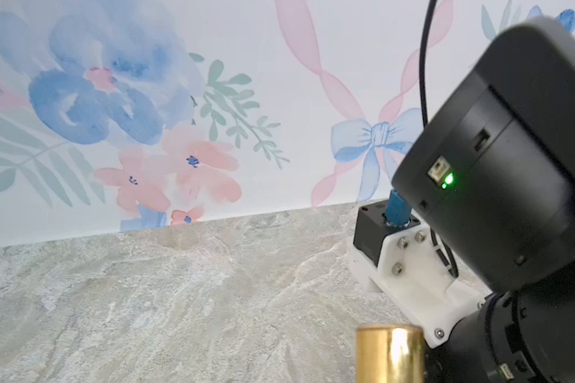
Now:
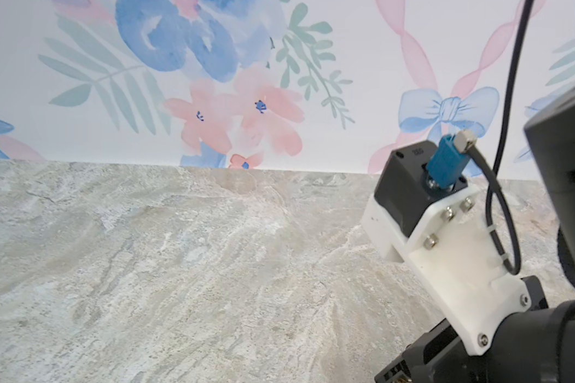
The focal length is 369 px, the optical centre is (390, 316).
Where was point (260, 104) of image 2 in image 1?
[192, 159]
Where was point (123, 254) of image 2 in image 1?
[68, 333]
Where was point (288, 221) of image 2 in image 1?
[234, 269]
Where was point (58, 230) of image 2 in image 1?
out of view
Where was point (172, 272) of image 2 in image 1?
[119, 343]
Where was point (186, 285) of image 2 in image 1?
[135, 353]
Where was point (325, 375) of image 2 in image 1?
out of view
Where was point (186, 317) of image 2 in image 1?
out of view
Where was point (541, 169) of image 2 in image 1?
moved
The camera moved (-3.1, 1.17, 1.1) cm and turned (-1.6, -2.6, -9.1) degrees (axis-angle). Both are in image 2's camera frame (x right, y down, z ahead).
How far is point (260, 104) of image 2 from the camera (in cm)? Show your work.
Same point in image 1: (192, 159)
Lens distortion: small, but non-square pixels can throw off triangulation
Estimated depth ≈ 42.4 cm
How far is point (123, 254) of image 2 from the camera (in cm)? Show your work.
Same point in image 1: (68, 333)
Lens distortion: small
With the camera's turn undone = (68, 333) rotated by (1.6, 2.6, 9.1) degrees = (98, 274)
Disparity in x = 98 − 123 = -25 px
Pixels from centre = 98 − 390 = -292 px
Depth = (focal length × move right − pixels from centre × move ahead) ÷ disparity = (369 × (-3.1) − (-292) × 1.1) ÷ (-25) = (-1143.9 − (-321.2)) ÷ (-25) = -822.7 ÷ (-25) = 32.9 cm
